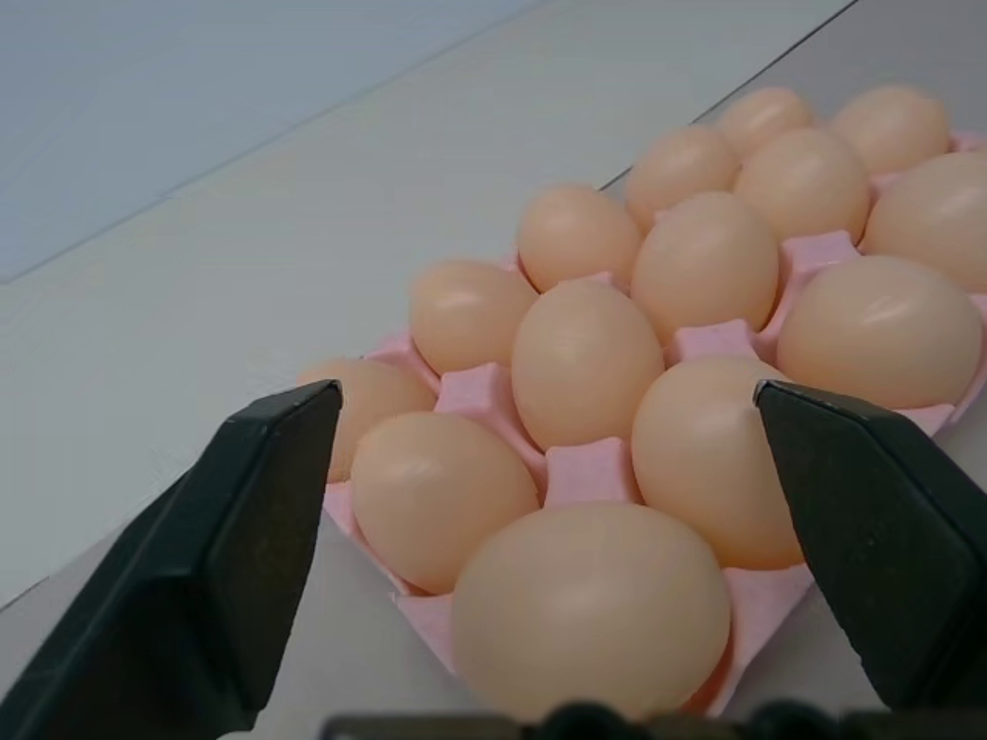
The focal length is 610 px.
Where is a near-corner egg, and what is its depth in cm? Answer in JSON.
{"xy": [591, 608], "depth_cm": 9.2}
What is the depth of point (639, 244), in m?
0.19
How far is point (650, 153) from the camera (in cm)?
21.2
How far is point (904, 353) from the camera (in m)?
0.12
